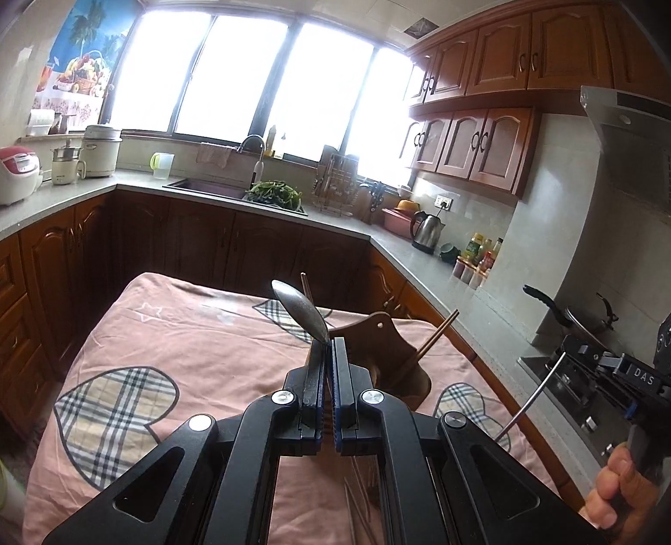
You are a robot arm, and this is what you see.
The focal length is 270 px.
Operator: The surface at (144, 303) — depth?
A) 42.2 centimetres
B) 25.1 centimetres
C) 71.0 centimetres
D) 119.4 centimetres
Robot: A)
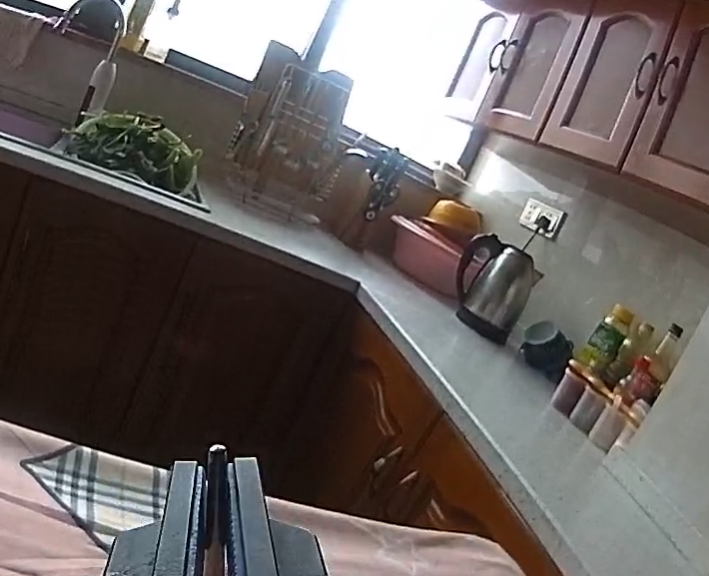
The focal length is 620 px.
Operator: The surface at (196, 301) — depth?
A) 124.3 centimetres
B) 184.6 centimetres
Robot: A)
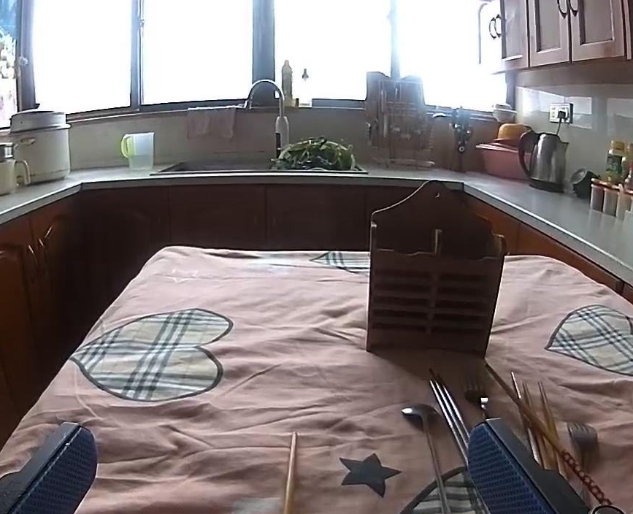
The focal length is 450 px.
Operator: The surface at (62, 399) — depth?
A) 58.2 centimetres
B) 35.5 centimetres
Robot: B)
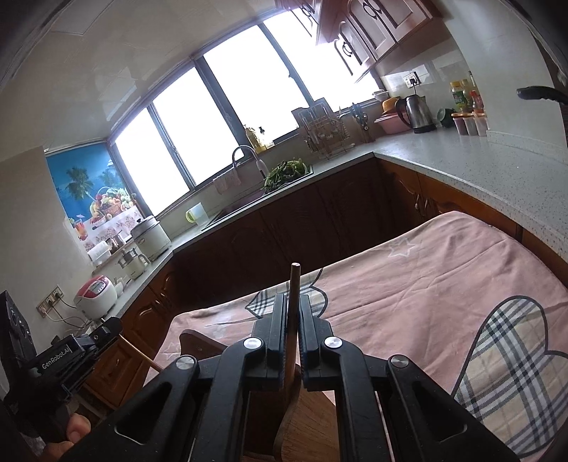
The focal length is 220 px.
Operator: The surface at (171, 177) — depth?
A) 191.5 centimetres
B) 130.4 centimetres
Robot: A)
